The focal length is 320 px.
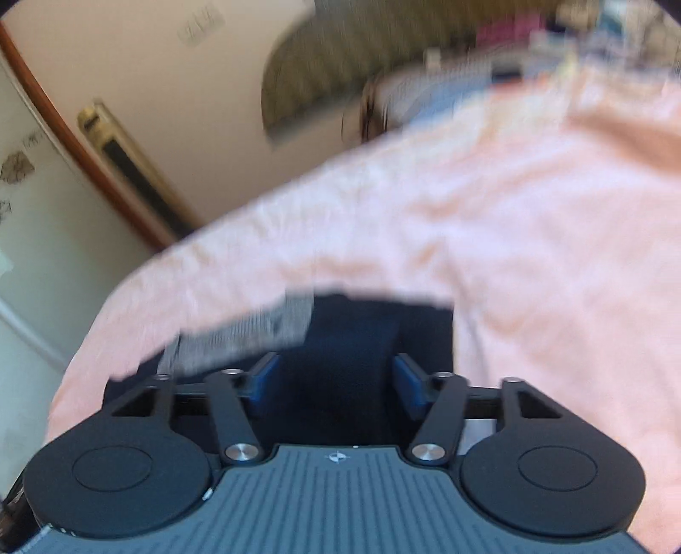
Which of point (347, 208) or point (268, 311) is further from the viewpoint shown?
point (347, 208)

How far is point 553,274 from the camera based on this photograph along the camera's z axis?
155 millimetres

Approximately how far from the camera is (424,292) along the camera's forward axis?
202mm

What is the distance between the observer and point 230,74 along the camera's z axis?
881 millimetres

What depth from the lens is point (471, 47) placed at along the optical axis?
0.786m

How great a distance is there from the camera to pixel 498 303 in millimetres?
166

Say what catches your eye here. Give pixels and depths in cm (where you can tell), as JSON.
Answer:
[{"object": "grey band", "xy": [247, 337]}, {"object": "pink sheet", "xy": [510, 255], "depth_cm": 18.1}]

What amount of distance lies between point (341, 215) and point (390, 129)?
46.1cm

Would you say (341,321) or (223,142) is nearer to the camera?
(341,321)

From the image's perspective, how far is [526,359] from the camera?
135mm

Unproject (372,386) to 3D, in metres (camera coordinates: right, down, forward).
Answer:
(0.017, 0.048, 0.144)

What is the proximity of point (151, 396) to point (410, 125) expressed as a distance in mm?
612

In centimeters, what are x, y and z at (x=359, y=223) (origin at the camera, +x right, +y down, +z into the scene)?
(2.2, -5.9, 29.5)

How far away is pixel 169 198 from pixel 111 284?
436 mm

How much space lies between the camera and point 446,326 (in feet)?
0.551

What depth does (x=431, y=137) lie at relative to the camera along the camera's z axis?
0.353 meters

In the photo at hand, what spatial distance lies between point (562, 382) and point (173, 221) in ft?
3.817

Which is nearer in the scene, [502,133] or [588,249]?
[588,249]
